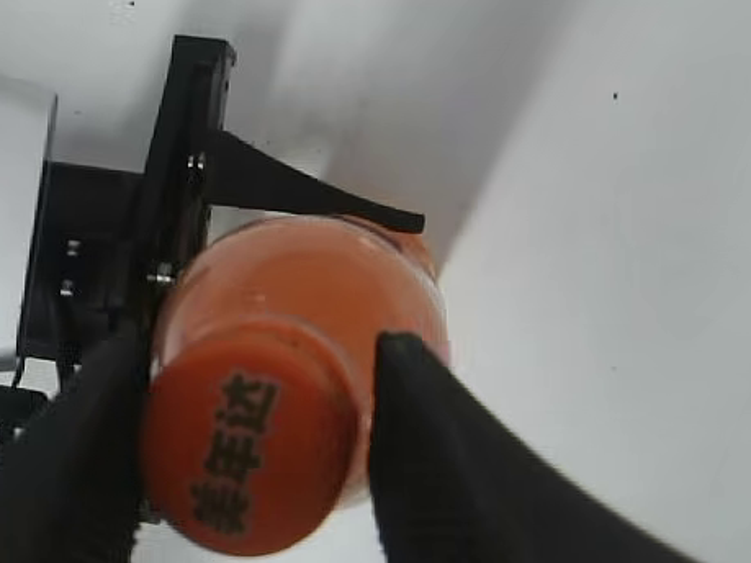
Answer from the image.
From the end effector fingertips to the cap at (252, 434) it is 15 mm.
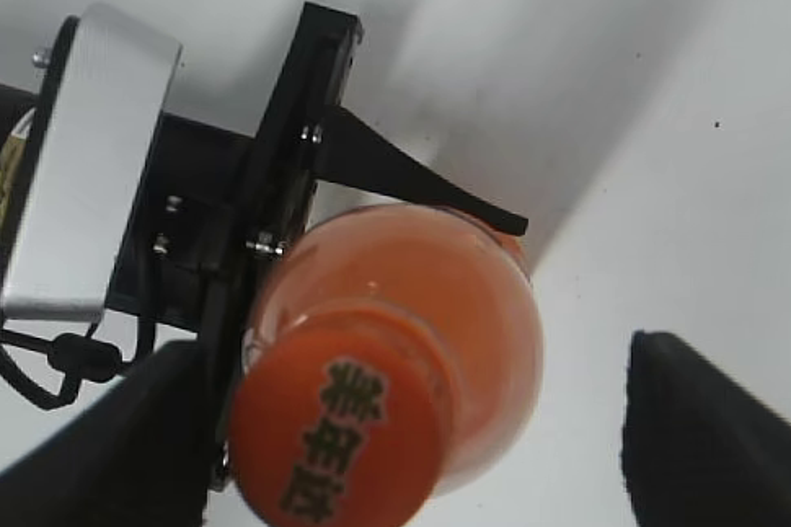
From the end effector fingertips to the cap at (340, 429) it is 23 mm.
